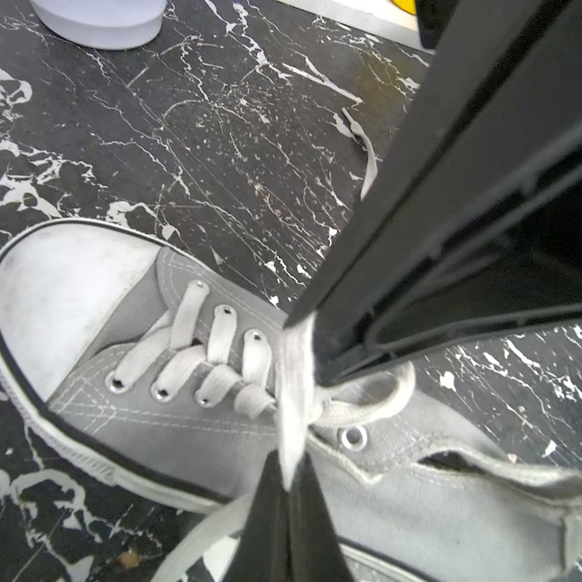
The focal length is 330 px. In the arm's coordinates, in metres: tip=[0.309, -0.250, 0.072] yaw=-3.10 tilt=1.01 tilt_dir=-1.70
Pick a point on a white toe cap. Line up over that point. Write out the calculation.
White toe cap: pixel (61, 302)
Where the gripper would land: (291, 467)
Offset right in the image ~ -0.081 m
Offset up in the image ~ 0.050 m
Image right, in the arm's axes = (cos(yaw), sin(yaw)) = (cos(-3.10), sin(-3.10)) = (-0.999, -0.042)
Image up, in the arm's axes = (-sin(yaw), cos(yaw)) = (0.042, -0.999)
Move = offset right * image right + offset up * image up = -0.081 * (-0.999, -0.042) + 0.050 * (0.042, -0.999) = (0.083, -0.047) m
Goal = tip + move = (0.309, -0.250) + (0.083, -0.047) = (0.392, -0.297) m
Length of the move = sqrt(0.083**2 + (-0.047)**2) = 0.095 m
Lined up already (within 0.02 m)? 0.095 >= 0.02, so no
